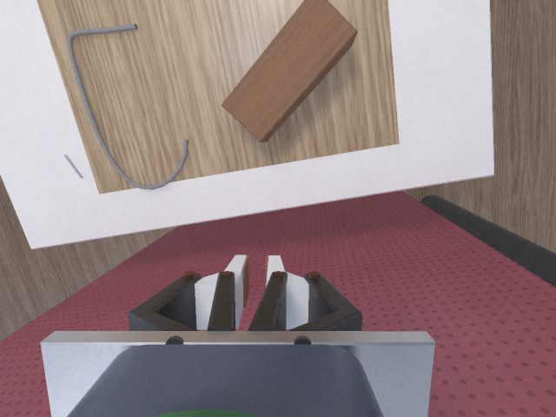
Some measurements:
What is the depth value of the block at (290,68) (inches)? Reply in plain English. 10.2 in or so.
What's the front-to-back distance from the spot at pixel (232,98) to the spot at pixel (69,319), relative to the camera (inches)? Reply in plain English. That's about 4.3 in.
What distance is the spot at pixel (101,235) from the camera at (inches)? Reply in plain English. 15.0 in, roughly.
